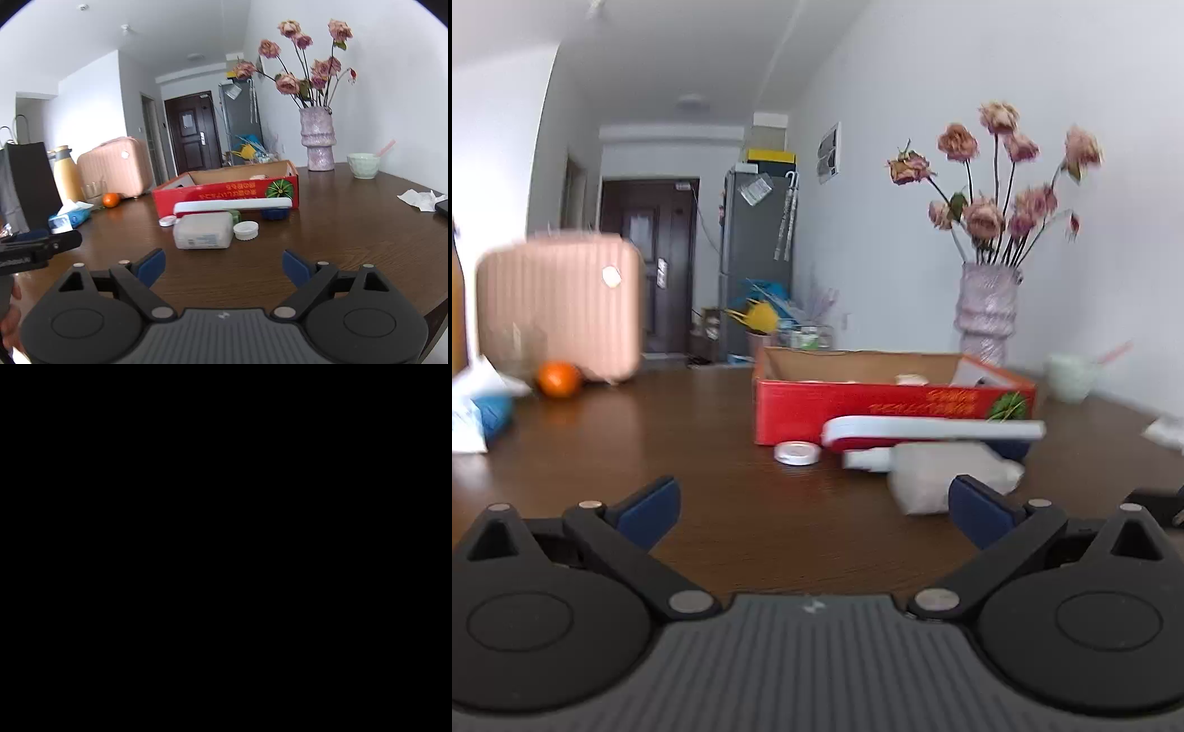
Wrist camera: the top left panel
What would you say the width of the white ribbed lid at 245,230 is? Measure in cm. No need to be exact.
Around 4 cm
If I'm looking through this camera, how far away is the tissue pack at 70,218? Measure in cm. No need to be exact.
Around 51 cm
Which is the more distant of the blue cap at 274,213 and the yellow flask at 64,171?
The yellow flask
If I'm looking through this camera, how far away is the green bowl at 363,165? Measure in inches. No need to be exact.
Around 20 in
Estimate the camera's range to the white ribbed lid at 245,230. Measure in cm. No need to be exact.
Around 33 cm
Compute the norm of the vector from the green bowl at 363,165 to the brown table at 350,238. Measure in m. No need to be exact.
Around 0.36 m
